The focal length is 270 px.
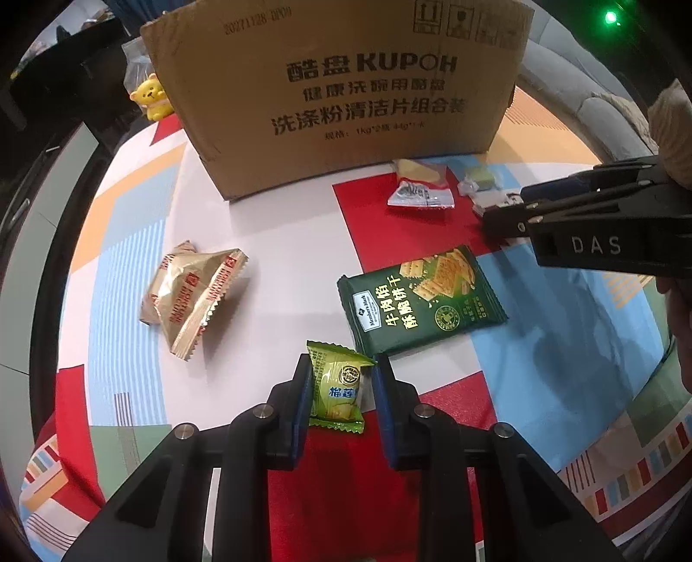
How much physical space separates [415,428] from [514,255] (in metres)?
0.14

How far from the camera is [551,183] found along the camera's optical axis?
12.2 centimetres

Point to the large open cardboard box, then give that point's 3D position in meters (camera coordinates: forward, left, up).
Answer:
[337, 99], at (0.127, 0.004, 0.115)

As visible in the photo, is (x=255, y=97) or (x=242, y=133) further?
(x=242, y=133)

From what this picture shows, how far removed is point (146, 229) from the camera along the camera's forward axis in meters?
0.19

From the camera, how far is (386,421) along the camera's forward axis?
0.08 metres

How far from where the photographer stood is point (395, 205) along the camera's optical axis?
0.537 ft

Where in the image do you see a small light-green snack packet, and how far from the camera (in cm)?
(337, 389), 10.7 cm

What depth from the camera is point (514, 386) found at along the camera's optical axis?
12.3 cm

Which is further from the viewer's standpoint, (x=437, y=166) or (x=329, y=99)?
(x=437, y=166)

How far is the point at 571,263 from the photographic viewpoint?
0.223 ft

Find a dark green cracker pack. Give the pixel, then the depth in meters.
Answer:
(420, 298), 0.136 meters

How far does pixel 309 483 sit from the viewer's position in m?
0.11

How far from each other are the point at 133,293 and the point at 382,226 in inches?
7.81

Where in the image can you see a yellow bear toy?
(149,95)

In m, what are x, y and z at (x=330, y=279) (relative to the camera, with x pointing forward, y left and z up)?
(0.156, 0.008, 0.008)

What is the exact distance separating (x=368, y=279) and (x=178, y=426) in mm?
113

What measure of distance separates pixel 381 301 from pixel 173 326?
0.11 metres

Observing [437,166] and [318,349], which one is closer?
[318,349]

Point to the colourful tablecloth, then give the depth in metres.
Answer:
(280, 242), 0.169 metres

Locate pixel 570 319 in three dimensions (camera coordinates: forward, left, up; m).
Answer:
(0.133, -0.157, -0.018)

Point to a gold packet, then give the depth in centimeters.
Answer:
(190,293), 12.4 centimeters

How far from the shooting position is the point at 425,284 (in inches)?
5.45
